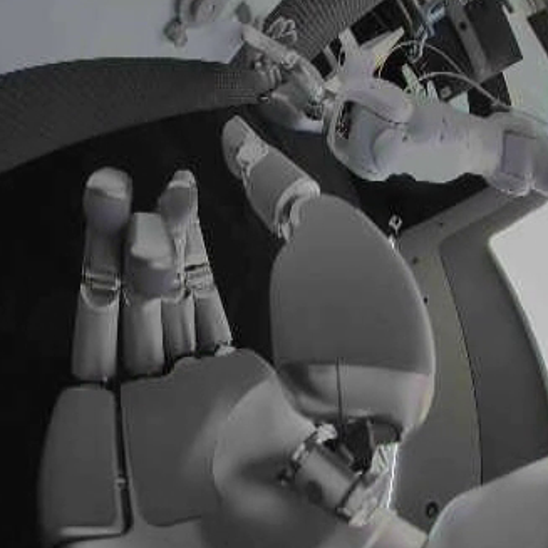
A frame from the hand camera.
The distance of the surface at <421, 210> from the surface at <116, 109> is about 338.2cm.
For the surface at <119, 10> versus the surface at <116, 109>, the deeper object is the surface at <116, 109>.
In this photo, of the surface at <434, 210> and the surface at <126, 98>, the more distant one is the surface at <434, 210>.
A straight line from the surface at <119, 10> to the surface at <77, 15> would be 3.7cm long.
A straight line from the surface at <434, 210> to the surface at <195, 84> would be 331.9cm long.
